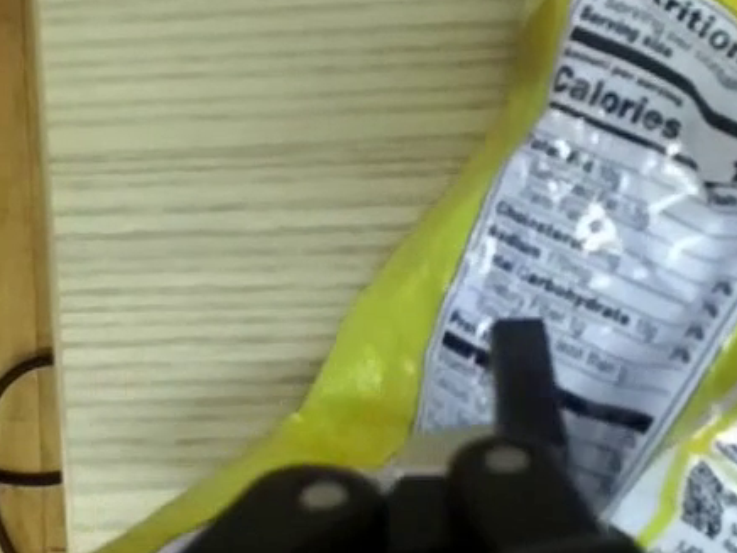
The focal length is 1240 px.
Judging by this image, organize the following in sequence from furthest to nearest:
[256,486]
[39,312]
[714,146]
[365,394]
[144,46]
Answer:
[39,312], [144,46], [365,394], [714,146], [256,486]

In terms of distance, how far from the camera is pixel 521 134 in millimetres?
165

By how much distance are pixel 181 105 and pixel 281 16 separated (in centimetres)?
2.3

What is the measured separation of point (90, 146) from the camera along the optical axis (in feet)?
0.704

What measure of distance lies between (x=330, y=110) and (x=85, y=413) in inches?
2.70

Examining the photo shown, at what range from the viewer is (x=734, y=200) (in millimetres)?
156

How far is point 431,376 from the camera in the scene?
17.7 centimetres

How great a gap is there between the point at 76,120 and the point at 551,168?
9.0 centimetres

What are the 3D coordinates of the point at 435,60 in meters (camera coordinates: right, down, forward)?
(0.011, -0.036, 0.207)

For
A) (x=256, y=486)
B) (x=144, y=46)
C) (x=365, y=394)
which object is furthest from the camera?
(x=144, y=46)

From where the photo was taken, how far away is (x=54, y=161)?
0.216 m

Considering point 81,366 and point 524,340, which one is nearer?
point 524,340

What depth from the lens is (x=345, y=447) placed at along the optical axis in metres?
0.179

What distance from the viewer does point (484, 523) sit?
0.376ft

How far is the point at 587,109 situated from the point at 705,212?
0.020 metres

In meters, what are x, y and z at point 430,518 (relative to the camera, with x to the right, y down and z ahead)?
(0.006, 0.025, 0.126)

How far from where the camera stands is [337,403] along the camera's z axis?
0.183 m

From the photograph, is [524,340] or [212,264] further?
[212,264]

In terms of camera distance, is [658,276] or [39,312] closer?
[658,276]

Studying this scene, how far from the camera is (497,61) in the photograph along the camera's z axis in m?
0.206

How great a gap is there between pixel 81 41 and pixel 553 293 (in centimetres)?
9.6

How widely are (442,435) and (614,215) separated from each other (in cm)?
4.1

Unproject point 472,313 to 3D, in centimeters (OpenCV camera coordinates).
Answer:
(1.5, 0.5, 17.2)
